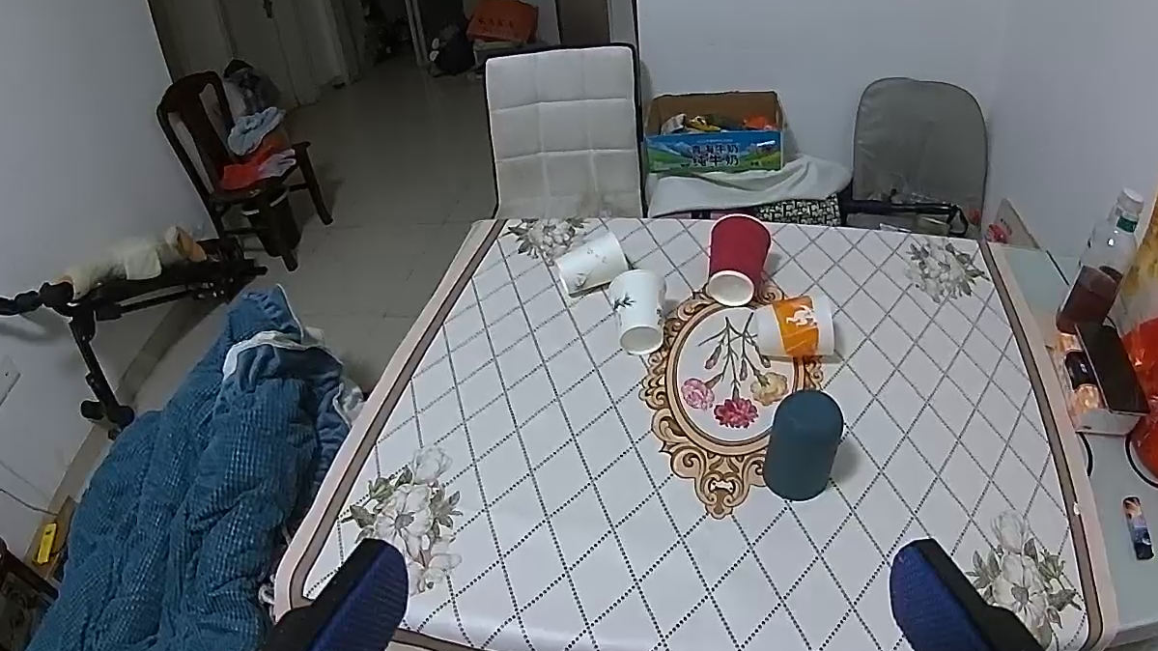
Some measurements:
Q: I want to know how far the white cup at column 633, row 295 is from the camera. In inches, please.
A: 29.2 inches
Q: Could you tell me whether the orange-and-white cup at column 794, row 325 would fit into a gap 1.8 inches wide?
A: No
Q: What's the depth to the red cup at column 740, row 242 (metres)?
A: 0.800 metres
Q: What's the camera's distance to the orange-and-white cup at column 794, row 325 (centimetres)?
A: 68.7 centimetres
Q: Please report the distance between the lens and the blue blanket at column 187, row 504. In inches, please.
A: 35.0 inches
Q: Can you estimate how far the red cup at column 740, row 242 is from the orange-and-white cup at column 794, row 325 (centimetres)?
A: 17.3 centimetres
